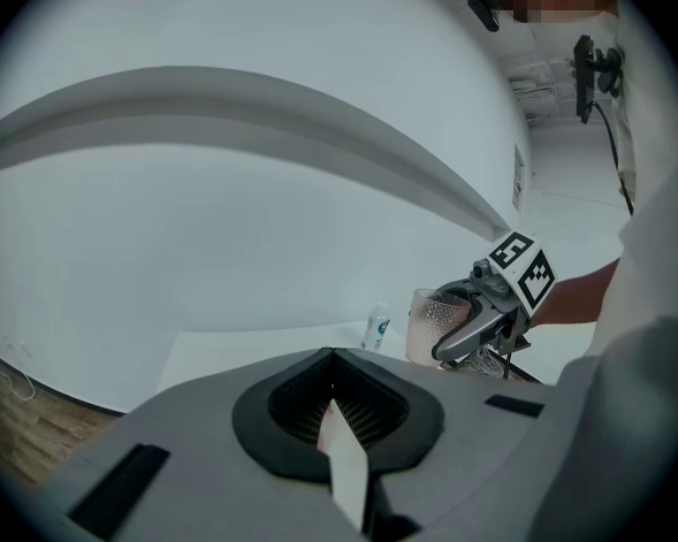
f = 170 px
### Range to the surface at x=313, y=308?
0.666 m.

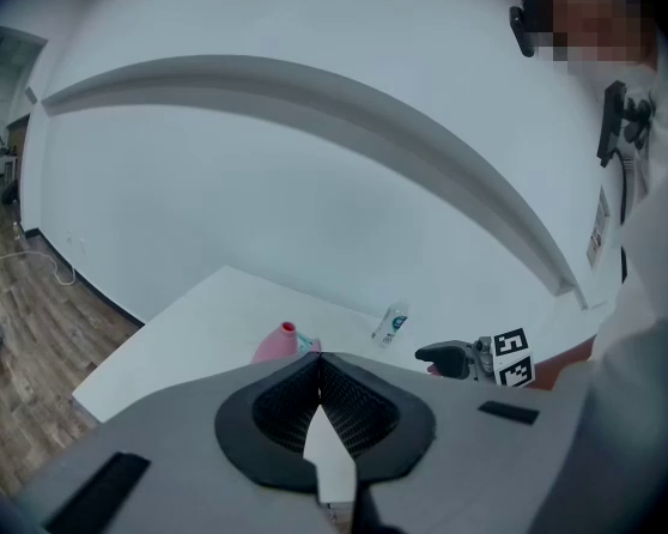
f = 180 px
### Range to the surface at x=246, y=105?
0.503 m.

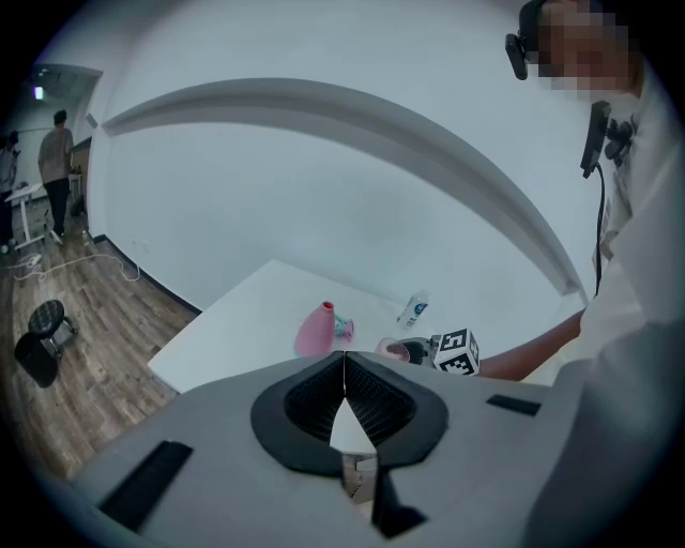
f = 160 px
### Range to the surface at x=260, y=183?
0.641 m.

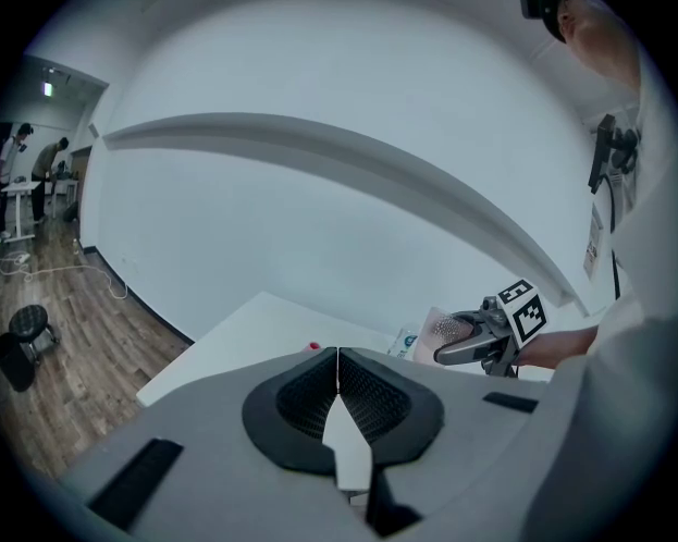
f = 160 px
### Range to the surface at x=478, y=238?
0.657 m.

